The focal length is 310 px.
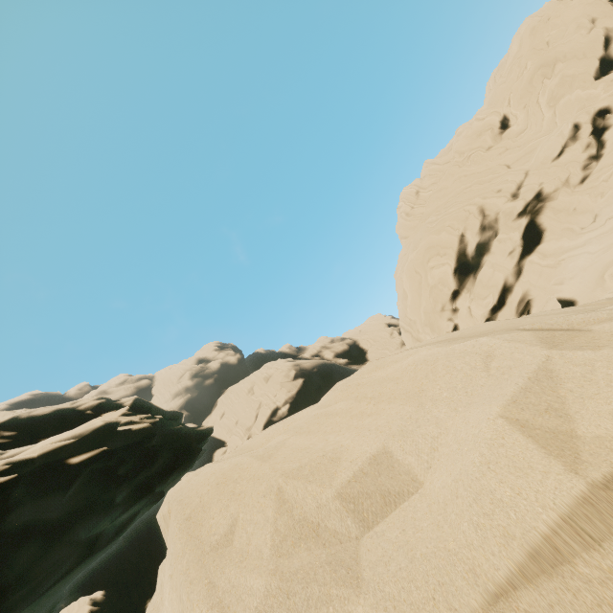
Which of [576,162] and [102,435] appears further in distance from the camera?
[576,162]

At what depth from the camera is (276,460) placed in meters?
2.06

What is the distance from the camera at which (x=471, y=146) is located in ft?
136

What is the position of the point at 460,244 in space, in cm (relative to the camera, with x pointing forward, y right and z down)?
(3228, 1619, -651)

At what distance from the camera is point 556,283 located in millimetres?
27141

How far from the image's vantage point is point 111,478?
1009 cm

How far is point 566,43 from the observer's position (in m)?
32.2

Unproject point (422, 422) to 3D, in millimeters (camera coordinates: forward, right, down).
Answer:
(1695, 644, 644)

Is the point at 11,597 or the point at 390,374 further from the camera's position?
the point at 11,597

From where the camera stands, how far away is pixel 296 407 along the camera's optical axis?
197 ft

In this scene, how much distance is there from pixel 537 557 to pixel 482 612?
25 centimetres

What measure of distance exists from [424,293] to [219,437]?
49.1 metres

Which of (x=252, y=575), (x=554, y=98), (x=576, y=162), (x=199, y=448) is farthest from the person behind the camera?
(x=554, y=98)

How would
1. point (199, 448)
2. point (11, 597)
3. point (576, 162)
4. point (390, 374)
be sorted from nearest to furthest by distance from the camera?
point (390, 374) < point (11, 597) < point (199, 448) < point (576, 162)

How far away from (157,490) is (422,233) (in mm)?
34933

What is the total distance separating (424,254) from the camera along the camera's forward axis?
34.5m

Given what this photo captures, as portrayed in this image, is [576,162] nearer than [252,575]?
No

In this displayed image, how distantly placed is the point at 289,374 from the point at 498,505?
67127 millimetres

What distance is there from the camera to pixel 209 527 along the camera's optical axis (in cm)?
177

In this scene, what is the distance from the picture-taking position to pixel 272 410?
193 ft

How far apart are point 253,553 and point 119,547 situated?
184 ft

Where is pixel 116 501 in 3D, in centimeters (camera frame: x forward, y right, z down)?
(1062, -659, 675)

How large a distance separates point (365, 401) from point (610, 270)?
31.2m
